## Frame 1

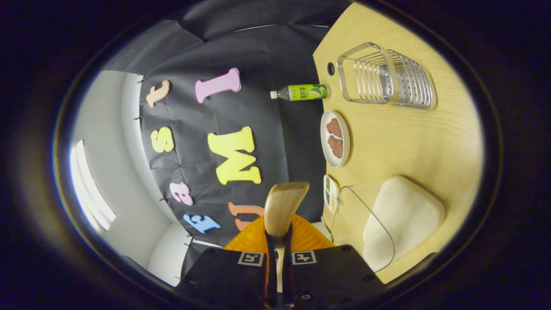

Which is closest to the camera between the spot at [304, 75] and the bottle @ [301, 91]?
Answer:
bottle @ [301, 91]
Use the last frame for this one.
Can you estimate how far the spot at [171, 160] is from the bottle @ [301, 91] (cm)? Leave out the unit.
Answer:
100.7
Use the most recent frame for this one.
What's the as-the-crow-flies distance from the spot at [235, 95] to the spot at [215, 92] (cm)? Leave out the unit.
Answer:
12.7
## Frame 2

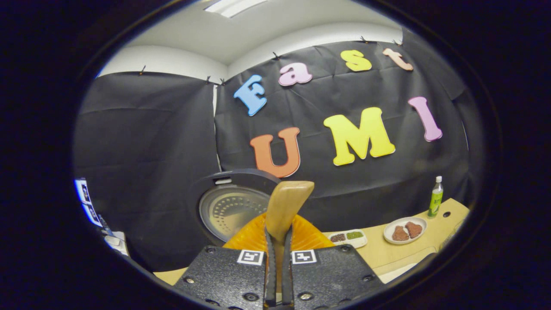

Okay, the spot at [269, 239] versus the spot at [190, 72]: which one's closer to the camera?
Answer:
spot at [269, 239]
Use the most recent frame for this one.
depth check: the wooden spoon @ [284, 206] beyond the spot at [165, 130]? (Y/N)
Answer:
N.
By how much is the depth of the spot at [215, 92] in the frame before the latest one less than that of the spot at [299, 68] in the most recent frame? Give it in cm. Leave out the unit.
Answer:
10.5
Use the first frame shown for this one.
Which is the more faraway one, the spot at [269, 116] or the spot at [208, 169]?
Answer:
spot at [208, 169]
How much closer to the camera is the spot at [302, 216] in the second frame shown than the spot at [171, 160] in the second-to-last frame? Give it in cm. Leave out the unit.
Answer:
13.1
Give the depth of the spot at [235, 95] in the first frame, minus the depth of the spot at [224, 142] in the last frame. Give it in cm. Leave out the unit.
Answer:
-25.0
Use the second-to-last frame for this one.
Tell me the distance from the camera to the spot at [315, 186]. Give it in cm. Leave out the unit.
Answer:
75.9
